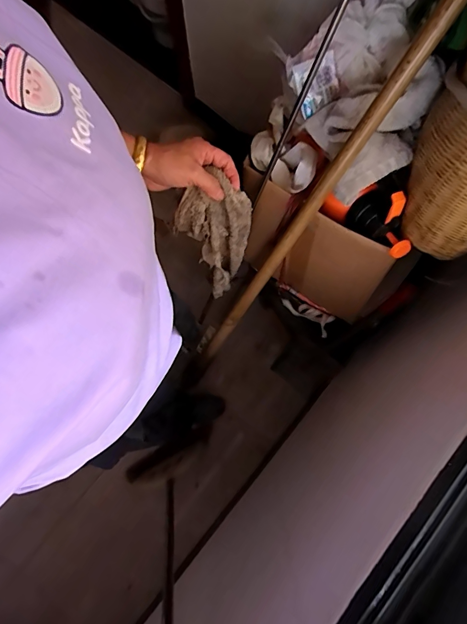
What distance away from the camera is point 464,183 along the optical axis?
0.479 m

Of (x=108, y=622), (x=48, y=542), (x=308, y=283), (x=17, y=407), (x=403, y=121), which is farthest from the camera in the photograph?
(x=48, y=542)

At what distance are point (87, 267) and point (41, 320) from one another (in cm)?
4.5

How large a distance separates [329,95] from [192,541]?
115.1 cm

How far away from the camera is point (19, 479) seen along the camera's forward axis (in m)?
0.191

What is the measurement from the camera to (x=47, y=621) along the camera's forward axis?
52.11 inches

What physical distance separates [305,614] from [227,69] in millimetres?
1452

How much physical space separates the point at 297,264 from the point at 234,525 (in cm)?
71.7

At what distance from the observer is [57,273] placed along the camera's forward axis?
221 millimetres

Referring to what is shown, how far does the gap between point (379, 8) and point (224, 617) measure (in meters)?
1.195

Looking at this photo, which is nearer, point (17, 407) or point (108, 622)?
point (17, 407)

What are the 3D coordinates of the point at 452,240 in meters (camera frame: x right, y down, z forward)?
(0.323, -0.104, 0.548)

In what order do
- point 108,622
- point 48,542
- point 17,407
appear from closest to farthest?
1. point 17,407
2. point 108,622
3. point 48,542

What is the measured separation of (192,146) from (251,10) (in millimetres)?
695

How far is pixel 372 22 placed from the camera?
571 mm

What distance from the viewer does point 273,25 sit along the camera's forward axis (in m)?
0.885

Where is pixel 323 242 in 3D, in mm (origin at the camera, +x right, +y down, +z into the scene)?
(166, -128, 690)

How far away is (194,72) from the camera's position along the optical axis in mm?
1245

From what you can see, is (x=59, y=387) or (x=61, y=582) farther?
(x=61, y=582)

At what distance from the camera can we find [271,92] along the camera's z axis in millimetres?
1064

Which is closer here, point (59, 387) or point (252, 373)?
point (59, 387)

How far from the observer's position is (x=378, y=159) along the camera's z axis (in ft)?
1.880

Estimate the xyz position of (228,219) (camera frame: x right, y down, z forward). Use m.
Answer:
(-0.008, -0.138, 0.559)
